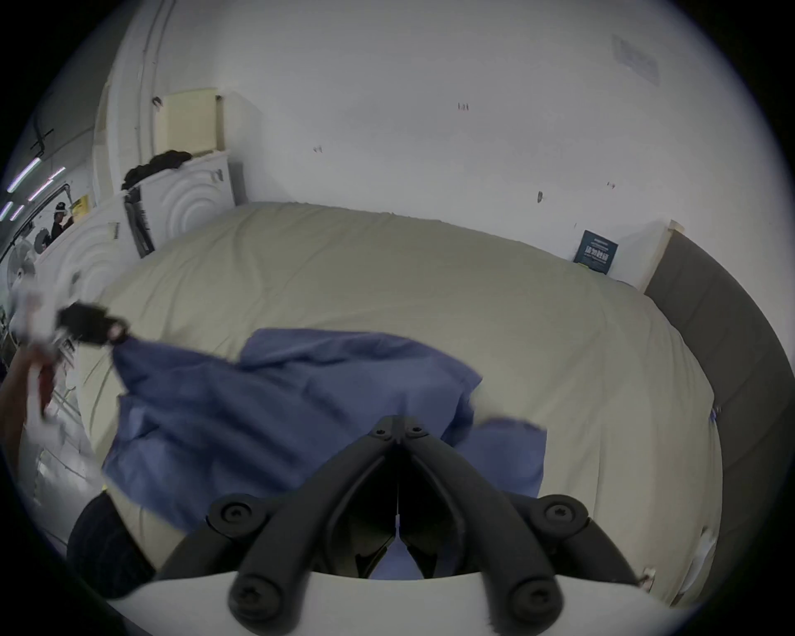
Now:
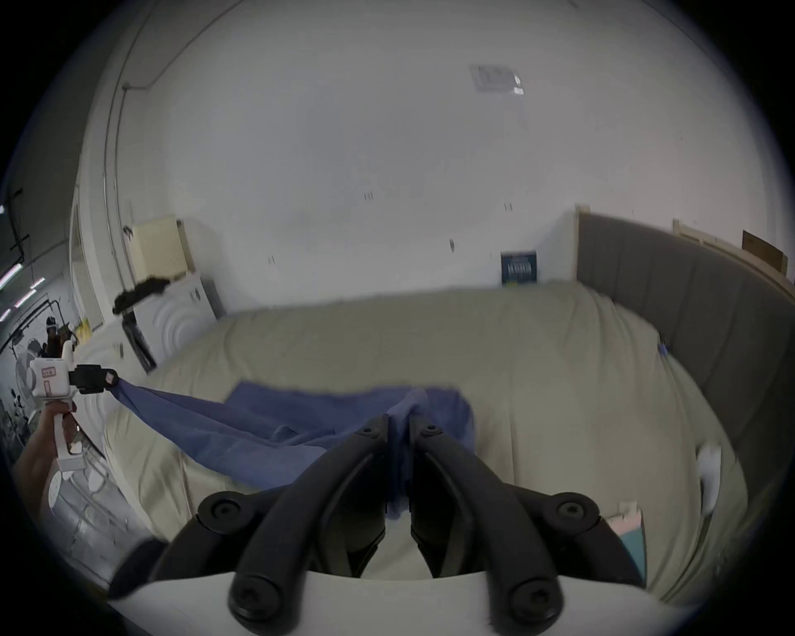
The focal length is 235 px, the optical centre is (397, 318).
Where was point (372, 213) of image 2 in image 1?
[461, 128]
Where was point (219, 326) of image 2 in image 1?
[235, 213]
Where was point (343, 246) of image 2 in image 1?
[412, 153]
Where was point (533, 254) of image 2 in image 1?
[615, 245]
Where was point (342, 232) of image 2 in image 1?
[416, 138]
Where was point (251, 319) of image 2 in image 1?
[276, 211]
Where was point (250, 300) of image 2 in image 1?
[279, 191]
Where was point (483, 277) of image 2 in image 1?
[558, 245]
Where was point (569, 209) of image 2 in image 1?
[662, 221]
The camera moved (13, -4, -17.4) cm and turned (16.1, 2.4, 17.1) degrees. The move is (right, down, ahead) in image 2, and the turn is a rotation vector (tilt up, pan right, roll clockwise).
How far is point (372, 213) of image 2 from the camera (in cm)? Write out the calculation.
Same point in image 1: (461, 128)
Lens distortion: too large to triangulate
Depth ~ 100.9 cm
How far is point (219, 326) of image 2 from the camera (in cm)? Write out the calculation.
Same point in image 1: (235, 213)
Lens distortion: too large to triangulate
Depth ~ 109.9 cm
